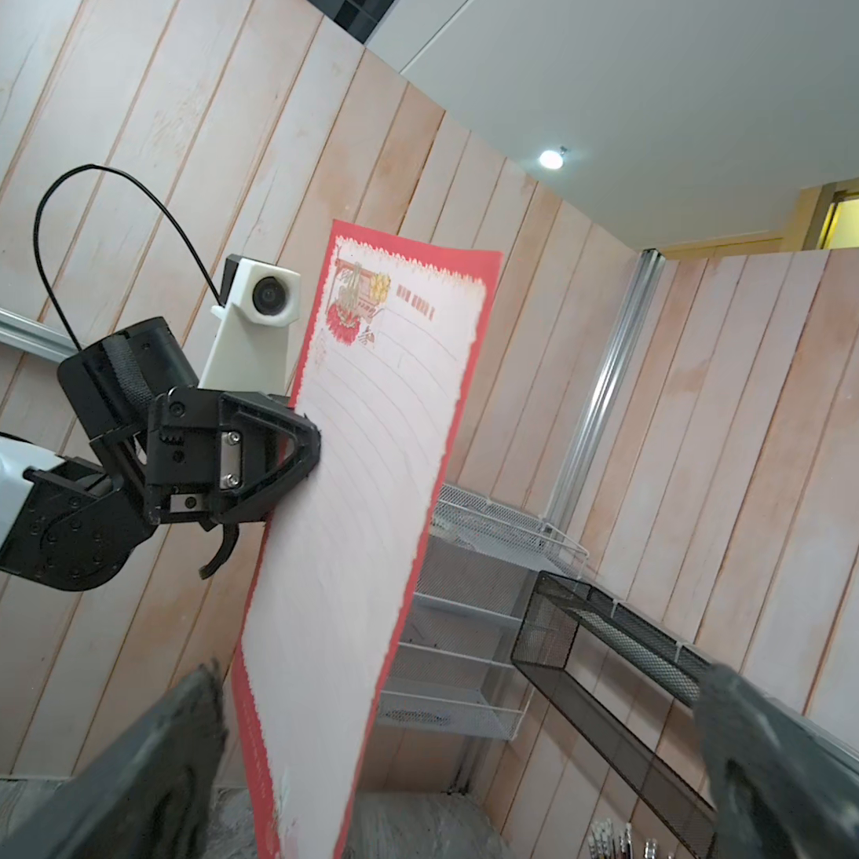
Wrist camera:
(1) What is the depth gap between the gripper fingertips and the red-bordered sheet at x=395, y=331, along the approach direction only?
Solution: 130 mm.
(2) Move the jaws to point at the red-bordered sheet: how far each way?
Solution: Left: 28 mm and up: 18 mm.
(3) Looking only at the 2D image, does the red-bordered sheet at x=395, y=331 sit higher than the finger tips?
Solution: Yes.
